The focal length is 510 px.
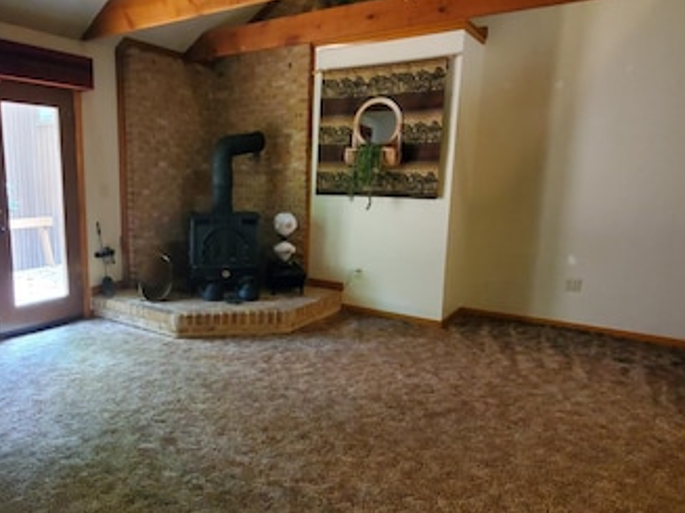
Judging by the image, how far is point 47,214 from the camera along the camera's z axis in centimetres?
399

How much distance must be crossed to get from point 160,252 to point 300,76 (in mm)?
2259

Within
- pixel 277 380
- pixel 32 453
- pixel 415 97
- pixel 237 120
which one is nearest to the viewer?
pixel 32 453

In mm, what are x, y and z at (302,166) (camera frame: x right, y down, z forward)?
(-469, -900, 5160)

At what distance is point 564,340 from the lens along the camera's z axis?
4.63 m

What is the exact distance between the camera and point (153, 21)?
3.78 meters

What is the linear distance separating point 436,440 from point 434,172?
8.16 feet

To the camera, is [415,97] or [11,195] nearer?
[11,195]

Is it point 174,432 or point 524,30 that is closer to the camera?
point 174,432

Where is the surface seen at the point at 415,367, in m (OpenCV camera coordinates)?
(0.45, 0.78, 3.74)

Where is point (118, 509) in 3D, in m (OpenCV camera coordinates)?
(-0.90, 1.01, 1.88)

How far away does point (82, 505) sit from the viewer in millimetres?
1871

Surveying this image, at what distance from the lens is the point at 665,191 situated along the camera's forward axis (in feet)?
15.0

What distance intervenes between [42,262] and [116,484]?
274cm

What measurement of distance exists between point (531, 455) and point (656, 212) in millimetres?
2753

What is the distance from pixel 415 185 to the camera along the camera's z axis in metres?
4.67

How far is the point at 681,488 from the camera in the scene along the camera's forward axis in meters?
2.52

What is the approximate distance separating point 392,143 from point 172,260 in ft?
8.20

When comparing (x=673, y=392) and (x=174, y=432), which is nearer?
(x=174, y=432)

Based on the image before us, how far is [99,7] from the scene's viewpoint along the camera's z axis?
3.92m

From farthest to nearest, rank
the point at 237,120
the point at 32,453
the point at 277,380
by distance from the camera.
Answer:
1. the point at 237,120
2. the point at 277,380
3. the point at 32,453

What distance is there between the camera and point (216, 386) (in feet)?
10.3

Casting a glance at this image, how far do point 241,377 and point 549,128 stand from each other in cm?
337
